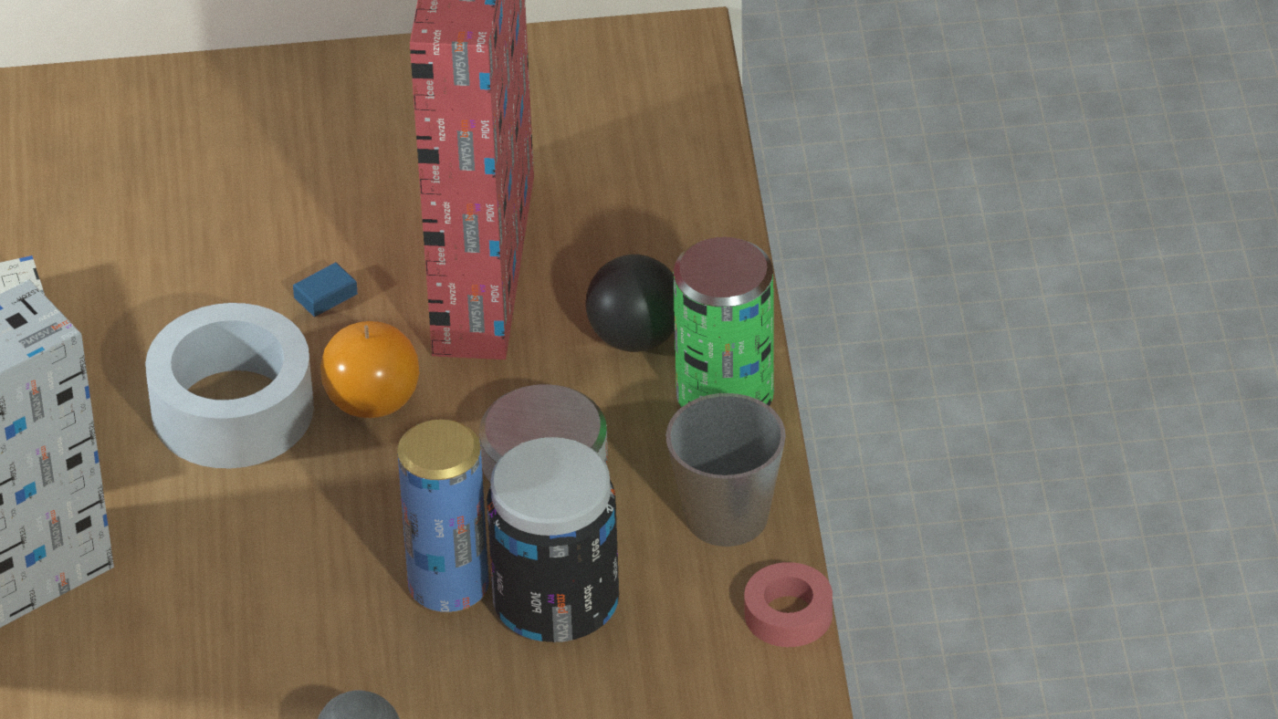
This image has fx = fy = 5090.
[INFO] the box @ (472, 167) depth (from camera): 3.36 m
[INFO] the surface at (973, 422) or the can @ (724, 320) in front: the can @ (724, 320)
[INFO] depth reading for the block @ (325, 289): 3.51 m
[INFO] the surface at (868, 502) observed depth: 4.29 m
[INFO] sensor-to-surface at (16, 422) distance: 3.21 m
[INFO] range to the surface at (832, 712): 3.25 m
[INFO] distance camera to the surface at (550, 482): 3.24 m
